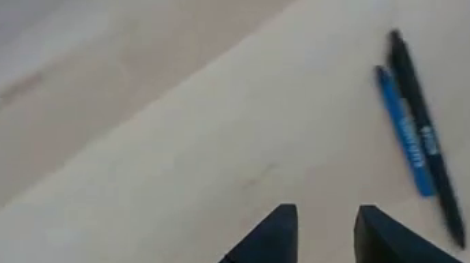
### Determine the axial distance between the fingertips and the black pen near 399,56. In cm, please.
around 18.6 centimeters

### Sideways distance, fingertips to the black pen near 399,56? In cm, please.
right: 6.0 centimeters

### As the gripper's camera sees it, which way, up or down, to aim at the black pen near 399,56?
up

